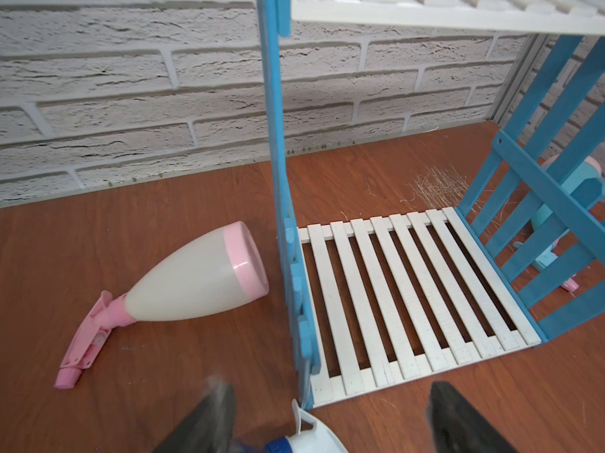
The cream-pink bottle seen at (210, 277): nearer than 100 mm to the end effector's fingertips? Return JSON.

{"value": false}

